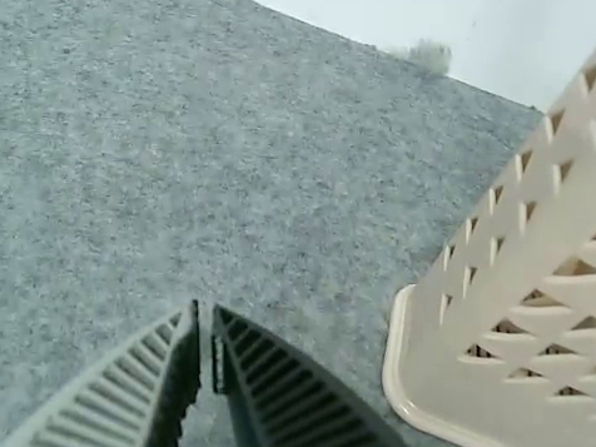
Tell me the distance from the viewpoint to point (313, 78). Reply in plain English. Looking through the camera, point (313, 78) is about 36.4 cm away.
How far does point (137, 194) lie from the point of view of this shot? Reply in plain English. From the viewpoint of this photo, point (137, 194) is 26.1 cm away.
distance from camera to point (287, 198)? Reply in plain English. The distance between the lens and point (287, 198) is 28.9 cm.
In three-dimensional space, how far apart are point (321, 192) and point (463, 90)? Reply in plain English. The segment joining point (321, 192) and point (463, 90) has a length of 17.0 cm.
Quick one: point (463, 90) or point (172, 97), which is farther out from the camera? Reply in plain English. Of point (172, 97) and point (463, 90), the more distant from the viewpoint is point (463, 90).
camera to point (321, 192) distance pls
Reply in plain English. The camera depth at point (321, 192) is 29.9 cm.
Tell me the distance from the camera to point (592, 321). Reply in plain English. Point (592, 321) lies at roughly 17.7 cm from the camera.
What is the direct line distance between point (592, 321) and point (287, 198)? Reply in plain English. Between point (592, 321) and point (287, 198), the distance is 15.2 cm.
